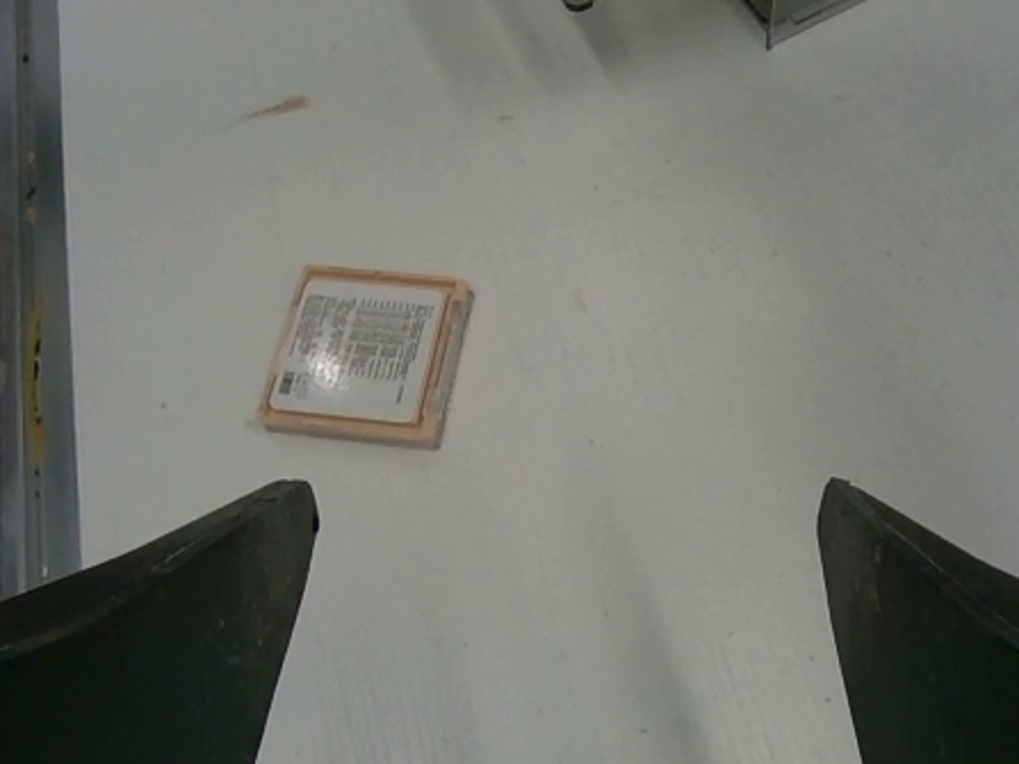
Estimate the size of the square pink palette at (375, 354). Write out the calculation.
Real size ≈ 7.2 cm
Edge pixels: (280, 343), (456, 365)
Apparent size = √((456 - 280)² + (365 - 343)²) = 177 px
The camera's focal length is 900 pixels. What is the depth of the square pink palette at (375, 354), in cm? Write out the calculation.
Depth = focal length · real size / apparent size = 900 · 7.2 / 177 = 36.6 cm
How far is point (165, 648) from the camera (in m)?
0.100
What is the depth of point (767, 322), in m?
0.356
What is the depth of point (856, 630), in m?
0.131
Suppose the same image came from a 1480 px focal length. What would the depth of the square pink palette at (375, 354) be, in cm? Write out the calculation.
Depth = focal length · real size / apparent size = 1480 · 7.2 / 177 = 60.2 cm
